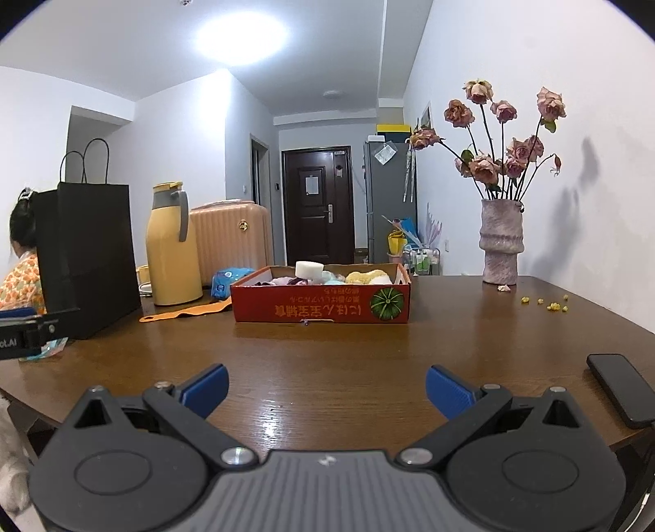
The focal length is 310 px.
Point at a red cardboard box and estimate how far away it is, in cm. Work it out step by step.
Location: (344, 303)
Edge pixels: (231, 293), (409, 293)
Span in the image = 409 − 231 = 178 px
True span ≈ 32.1 cm
Depth = focal length × true span / span in the image = 310 × 32.1 / 178 = 55.9 cm
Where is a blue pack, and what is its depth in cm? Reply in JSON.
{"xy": [217, 281], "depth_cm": 73.6}
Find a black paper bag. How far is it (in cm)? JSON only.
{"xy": [85, 252], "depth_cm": 47.7}
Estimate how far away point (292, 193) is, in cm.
495.2
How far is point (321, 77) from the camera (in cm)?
305.7
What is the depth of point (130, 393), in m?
0.305
